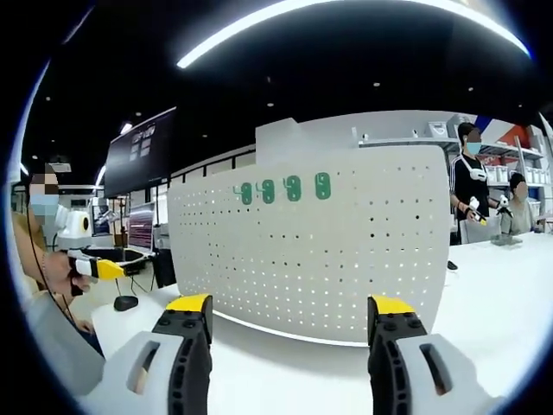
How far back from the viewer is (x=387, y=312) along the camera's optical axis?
76mm

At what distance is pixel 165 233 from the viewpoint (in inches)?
114.96

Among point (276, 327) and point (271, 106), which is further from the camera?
point (271, 106)

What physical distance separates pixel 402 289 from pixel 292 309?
0.700ft

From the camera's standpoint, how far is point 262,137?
3.030 metres

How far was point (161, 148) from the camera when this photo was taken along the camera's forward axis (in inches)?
24.02

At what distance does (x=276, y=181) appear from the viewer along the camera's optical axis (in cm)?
33.5

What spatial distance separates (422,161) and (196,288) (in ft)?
2.029

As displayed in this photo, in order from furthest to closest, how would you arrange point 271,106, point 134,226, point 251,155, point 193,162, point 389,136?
point 193,162 > point 251,155 > point 271,106 > point 389,136 > point 134,226

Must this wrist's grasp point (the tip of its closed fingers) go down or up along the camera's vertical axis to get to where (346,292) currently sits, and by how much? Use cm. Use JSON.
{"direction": "down", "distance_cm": 8.5}

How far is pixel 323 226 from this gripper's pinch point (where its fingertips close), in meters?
0.185

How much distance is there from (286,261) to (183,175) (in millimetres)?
5433

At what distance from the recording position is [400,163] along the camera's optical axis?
0.800ft

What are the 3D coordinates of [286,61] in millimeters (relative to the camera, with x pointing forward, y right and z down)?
(1719, -5, -1890)

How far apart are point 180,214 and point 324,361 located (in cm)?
51.9

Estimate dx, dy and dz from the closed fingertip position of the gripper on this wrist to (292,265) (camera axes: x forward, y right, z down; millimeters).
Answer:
(201, -1, 43)

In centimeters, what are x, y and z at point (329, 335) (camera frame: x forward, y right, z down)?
(30.1, 8.6, 24.6)

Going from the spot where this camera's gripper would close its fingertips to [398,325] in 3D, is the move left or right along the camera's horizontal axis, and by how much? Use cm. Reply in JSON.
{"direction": "right", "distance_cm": 4.2}

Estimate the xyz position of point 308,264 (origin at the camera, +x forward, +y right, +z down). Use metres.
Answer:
(0.315, 0.039, 0.093)

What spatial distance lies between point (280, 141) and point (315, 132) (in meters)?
0.612

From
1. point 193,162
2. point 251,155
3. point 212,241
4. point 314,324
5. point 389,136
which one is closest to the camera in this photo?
point 314,324

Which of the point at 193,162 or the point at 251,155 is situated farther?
the point at 193,162

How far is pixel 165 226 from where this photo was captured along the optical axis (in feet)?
11.096

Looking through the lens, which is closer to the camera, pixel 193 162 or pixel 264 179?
pixel 264 179

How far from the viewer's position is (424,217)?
0.231m

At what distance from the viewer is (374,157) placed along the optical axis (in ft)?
0.858

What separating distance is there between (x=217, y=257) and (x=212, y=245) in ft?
0.106
